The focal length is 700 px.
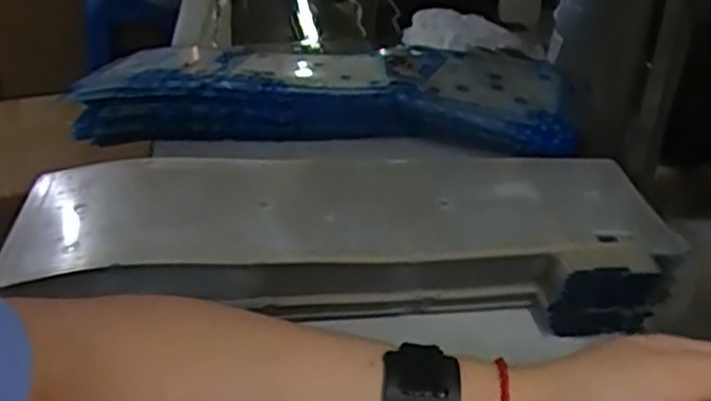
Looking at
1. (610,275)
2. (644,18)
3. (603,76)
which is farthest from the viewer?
(603,76)

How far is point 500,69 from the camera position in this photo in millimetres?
691

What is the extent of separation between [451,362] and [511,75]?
1.355ft

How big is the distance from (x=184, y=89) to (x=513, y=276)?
335mm

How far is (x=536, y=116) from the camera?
2.022 feet

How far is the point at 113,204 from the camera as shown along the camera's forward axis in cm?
48.0

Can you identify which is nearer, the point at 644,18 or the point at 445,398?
the point at 445,398

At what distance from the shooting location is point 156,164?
1.704 feet

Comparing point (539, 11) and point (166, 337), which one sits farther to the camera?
point (539, 11)

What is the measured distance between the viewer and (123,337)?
33.1 cm

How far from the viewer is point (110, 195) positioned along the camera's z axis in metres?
0.489

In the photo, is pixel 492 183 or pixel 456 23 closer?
pixel 492 183

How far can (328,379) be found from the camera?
13.01 inches

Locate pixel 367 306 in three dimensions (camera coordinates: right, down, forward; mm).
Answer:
(8, 70, 460)

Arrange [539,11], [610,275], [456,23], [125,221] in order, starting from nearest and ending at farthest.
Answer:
[610,275] < [125,221] < [456,23] < [539,11]

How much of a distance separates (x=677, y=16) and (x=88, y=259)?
0.427 m

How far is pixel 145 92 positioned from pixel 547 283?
393 mm

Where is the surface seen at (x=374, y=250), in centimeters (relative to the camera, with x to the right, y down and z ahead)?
(1.2, 3.1, 43.3)

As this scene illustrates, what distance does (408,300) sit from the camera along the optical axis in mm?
461

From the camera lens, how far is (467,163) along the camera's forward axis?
527mm

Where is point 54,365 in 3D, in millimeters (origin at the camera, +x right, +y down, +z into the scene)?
(-137, 75, 318)

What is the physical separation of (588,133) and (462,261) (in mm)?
205

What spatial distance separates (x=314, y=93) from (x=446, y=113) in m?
0.122
